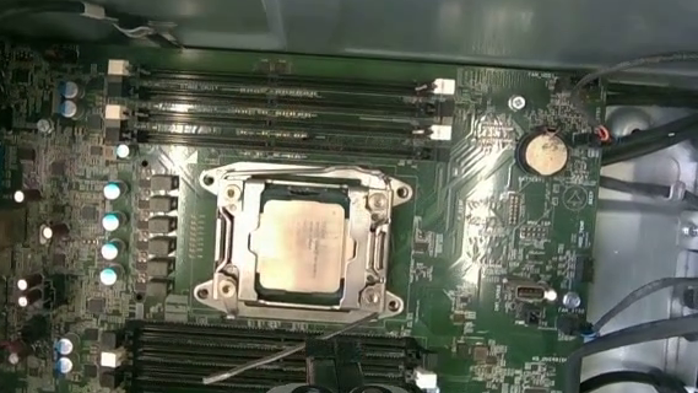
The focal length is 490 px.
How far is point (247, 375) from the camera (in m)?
0.242
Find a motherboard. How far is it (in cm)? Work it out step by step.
Pixel: (230, 205)
Opposite edges: (10, 252), (590, 273)
Apparent size = √((590 - 10)² + (273 - 252)²) = 580 px
Real size ≈ 28.8 cm
Depth = focal length × real size / apparent size = 490 × 28.8 / 580 = 24.3 cm
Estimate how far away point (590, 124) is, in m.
0.234
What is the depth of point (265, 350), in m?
0.242
